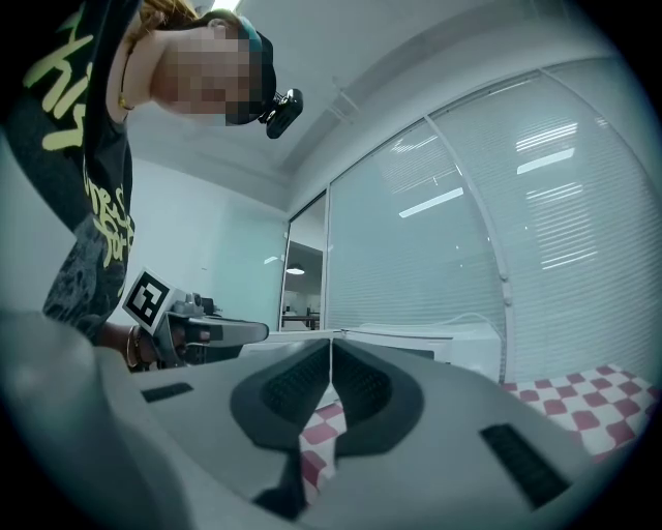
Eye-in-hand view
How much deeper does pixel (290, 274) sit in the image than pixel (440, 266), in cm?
147
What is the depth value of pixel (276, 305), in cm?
191
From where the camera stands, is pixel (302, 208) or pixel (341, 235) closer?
pixel (341, 235)
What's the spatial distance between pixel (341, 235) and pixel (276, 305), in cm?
127
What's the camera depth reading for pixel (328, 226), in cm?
142
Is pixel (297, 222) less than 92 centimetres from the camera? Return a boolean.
False
